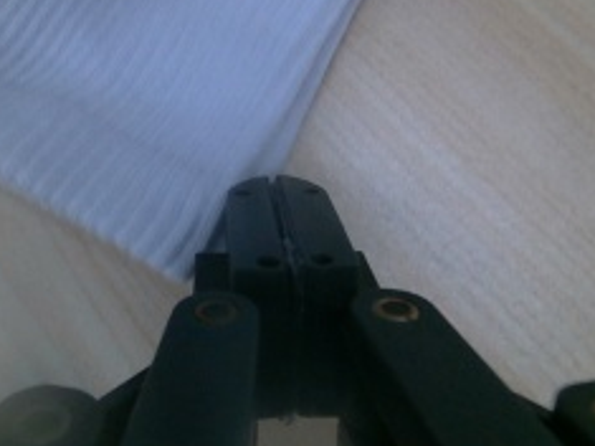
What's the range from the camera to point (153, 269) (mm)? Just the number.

113

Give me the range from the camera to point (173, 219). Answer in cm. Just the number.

10.1

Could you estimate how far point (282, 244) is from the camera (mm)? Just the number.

72

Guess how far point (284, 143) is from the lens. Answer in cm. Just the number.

11.0

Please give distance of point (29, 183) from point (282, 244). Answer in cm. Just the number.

6.5

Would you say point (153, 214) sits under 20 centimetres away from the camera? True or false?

True

